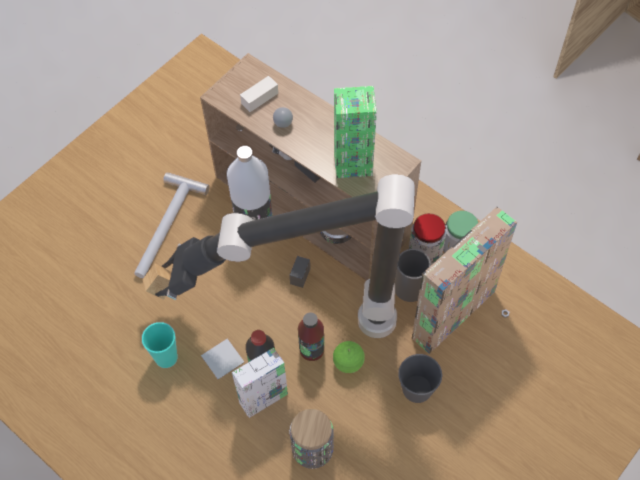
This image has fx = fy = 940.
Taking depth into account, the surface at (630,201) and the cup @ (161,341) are six feet apart.
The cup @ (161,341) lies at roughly seven feet from the camera.
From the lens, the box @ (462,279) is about six feet away.
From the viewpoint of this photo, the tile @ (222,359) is seven feet away.
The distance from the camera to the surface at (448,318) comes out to seven feet.
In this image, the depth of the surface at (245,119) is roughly seven feet.
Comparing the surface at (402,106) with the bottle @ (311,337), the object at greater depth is the surface at (402,106).
